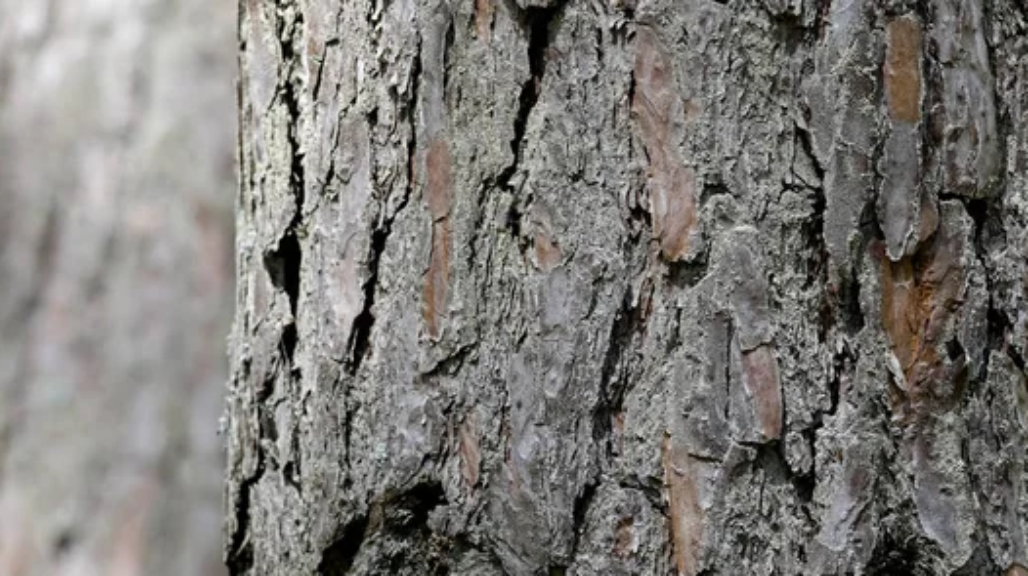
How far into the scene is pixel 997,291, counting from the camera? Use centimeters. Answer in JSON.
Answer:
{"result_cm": 80.6}
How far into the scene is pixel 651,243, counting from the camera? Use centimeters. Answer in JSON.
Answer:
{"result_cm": 80.0}
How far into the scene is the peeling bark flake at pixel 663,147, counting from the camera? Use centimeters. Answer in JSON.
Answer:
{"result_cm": 79.9}
